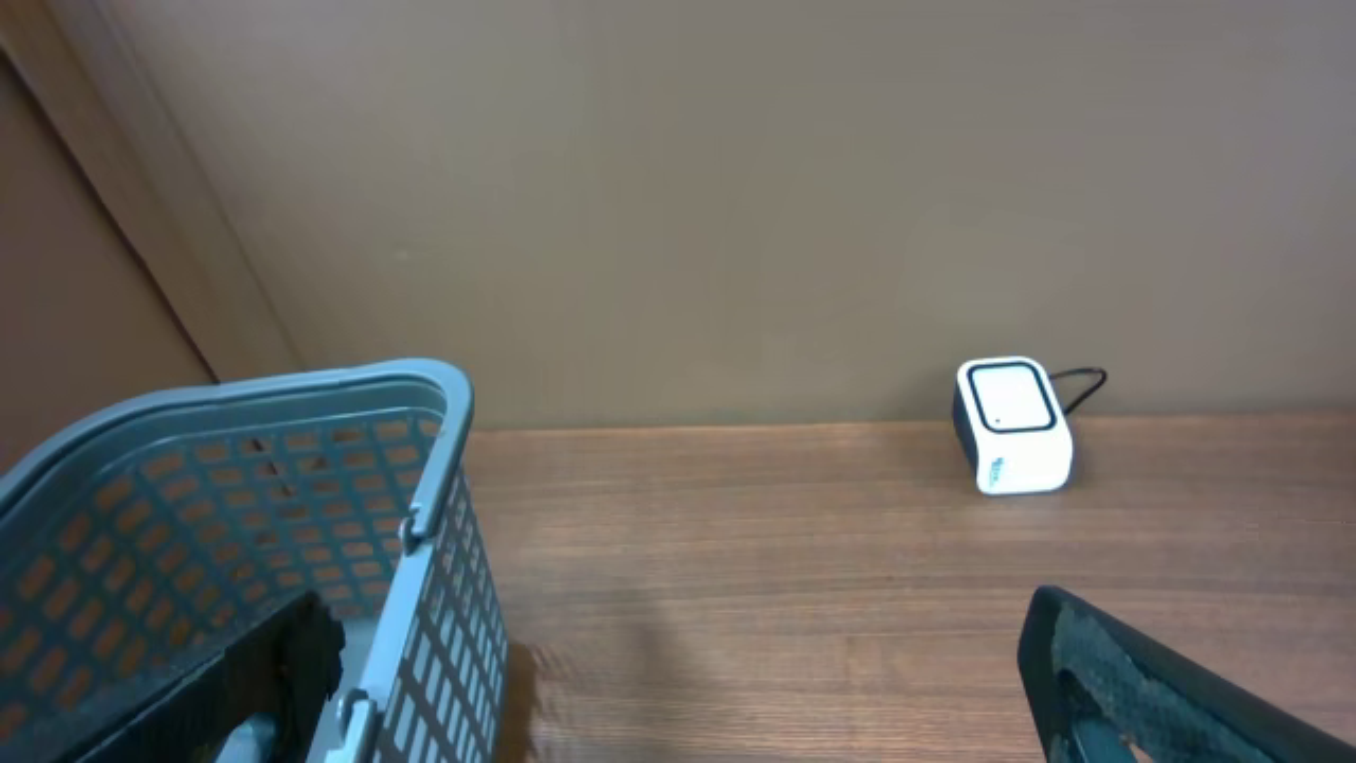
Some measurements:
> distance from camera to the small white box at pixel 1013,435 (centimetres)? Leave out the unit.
66.2
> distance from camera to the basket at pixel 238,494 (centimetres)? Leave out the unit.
53.2
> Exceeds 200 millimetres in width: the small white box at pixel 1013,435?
No
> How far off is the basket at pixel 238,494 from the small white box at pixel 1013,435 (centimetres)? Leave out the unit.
68.1
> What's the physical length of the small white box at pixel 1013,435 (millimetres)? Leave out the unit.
141
